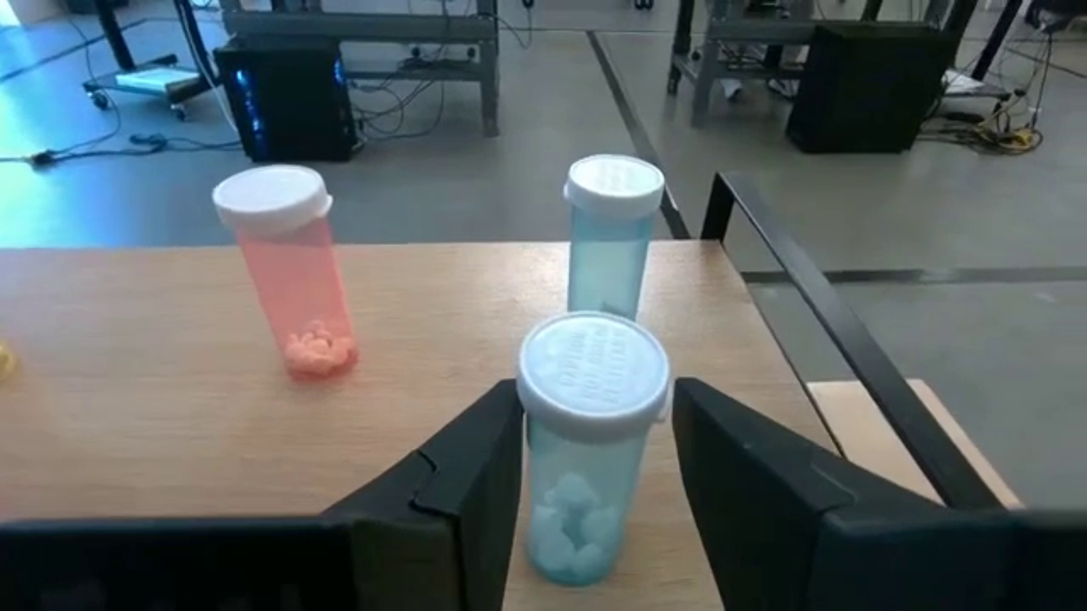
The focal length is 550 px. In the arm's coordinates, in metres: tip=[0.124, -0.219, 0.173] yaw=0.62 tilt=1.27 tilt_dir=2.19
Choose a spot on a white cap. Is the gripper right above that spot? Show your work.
White cap: at (591, 369)
Going straight down, the gripper lands at: (607, 400)
Offset right in the image ≈ -0.004 m
Offset up in the image ≈ -0.008 m (measured in the arm's xy plane; from this camera angle, the point appears above the landing spot)
Image right, in the arm's axes = (cos(yaw), sin(yaw)) = (cos(0.62), sin(0.62)) = (0.814, 0.581)
Image up, in the arm's axes = (-sin(yaw), cos(yaw)) = (-0.581, 0.814)
Move = offset right * image right + offset up * image up = -0.004 * (0.814, 0.581) + (-0.008) * (-0.581, 0.814) = (0.001, -0.009) m
Goal = tip + move = (0.124, -0.219) + (0.001, -0.009) = (0.125, -0.228) m
Length of the move = sqrt(0.001^2 + (-0.009)^2) = 0.009 m
Lined up (within 0.02 m)? 0.009 < 0.02, so yes
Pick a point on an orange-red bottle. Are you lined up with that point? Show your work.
Orange-red bottle: at (292, 270)
Going straight down, the gripper lands at: (607, 400)
Offset right in the image ≈ -0.081 m
Offset up in the image ≈ 0.047 m
Image right, in the arm's axes = (cos(yaw), sin(yaw)) = (cos(0.62), sin(0.62)) = (0.814, 0.581)
Image up, in the arm's axes = (-sin(yaw), cos(yaw)) = (-0.581, 0.814)
Move = offset right * image right + offset up * image up = -0.081 * (0.814, 0.581) + 0.047 * (-0.581, 0.814) = (-0.093, -0.009) m
Goal = tip + move = (0.124, -0.219) + (-0.093, -0.009) = (0.031, -0.228) m
Length of the move = sqrt((-0.093)^2 + (-0.009)^2) = 0.093 m
Lined up (within 0.02 m)? 0.093 >= 0.02, so no
